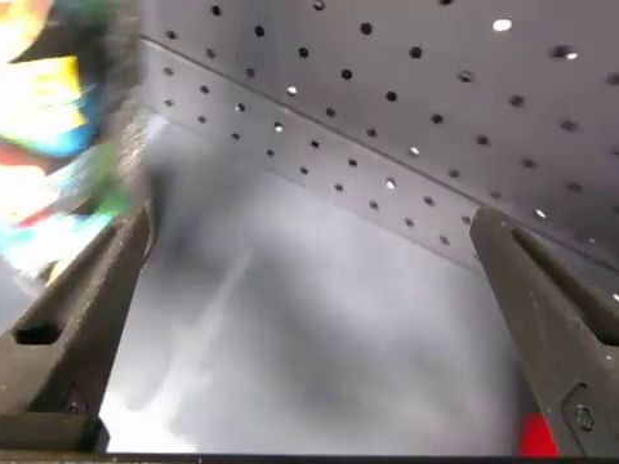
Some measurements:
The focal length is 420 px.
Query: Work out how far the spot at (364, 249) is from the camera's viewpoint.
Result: 28.9 cm
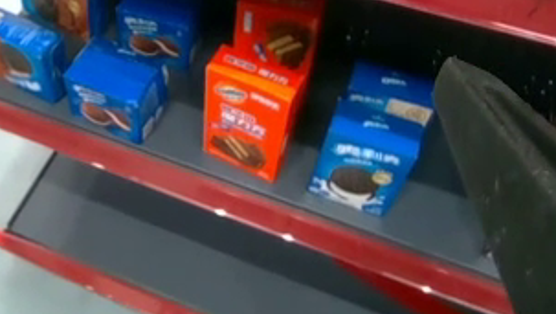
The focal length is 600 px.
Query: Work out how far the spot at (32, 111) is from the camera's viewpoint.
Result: 81.9 cm
